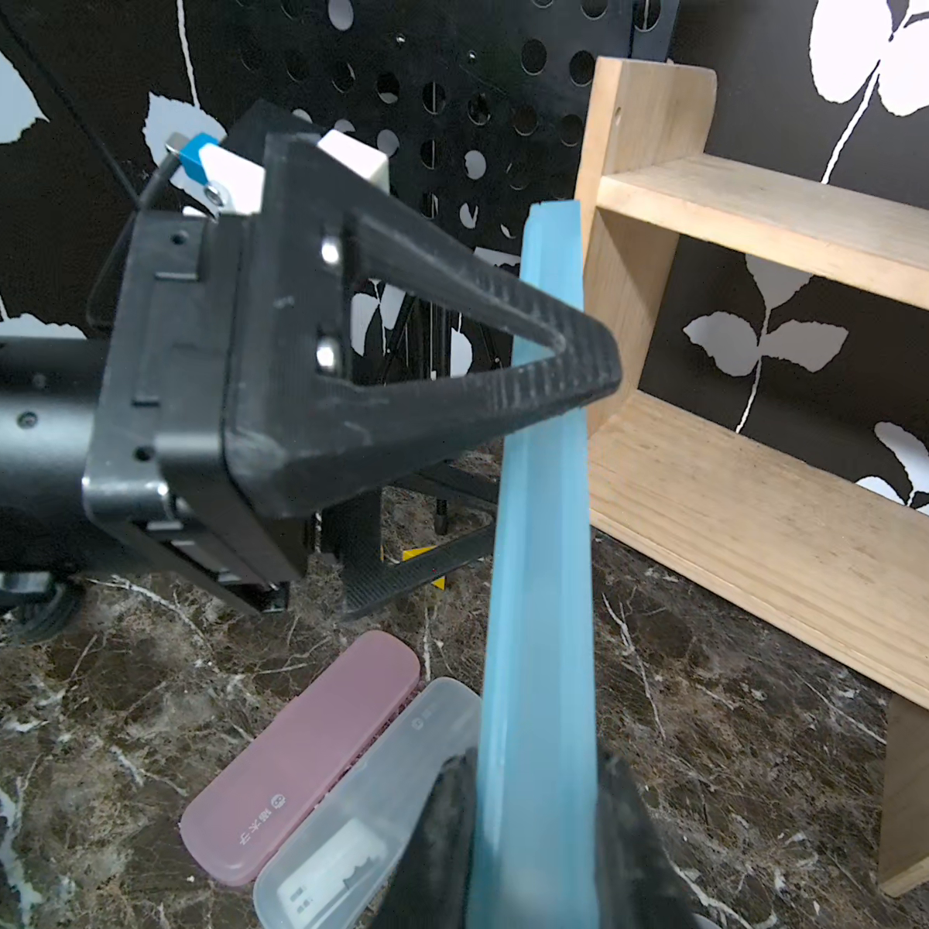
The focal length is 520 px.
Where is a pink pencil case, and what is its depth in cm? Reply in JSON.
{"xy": [262, 795], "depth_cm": 42.9}
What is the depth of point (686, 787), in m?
0.482
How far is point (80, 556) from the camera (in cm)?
11.1
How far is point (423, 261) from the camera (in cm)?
10.4
